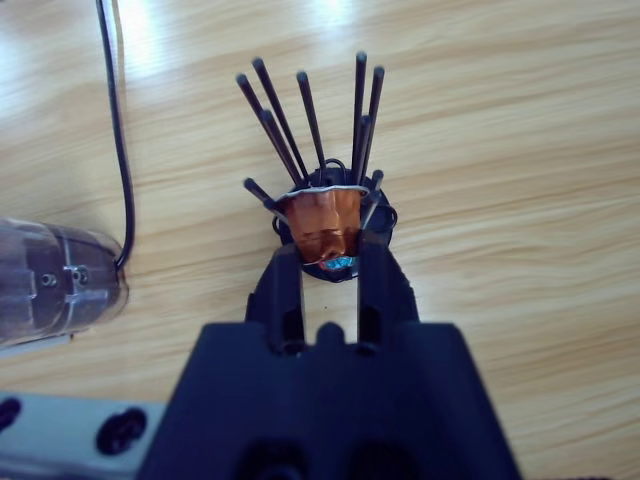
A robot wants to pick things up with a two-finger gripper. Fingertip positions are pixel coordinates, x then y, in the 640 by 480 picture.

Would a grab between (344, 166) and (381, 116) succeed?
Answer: No

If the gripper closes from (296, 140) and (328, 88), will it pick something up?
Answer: Yes

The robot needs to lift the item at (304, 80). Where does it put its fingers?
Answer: [[296, 119], [325, 113]]

